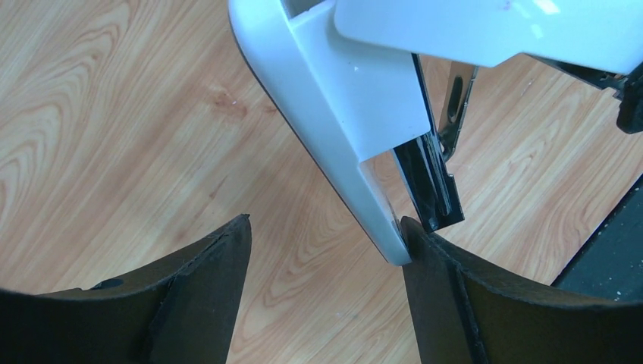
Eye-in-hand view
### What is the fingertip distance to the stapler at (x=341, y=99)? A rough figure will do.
4 in

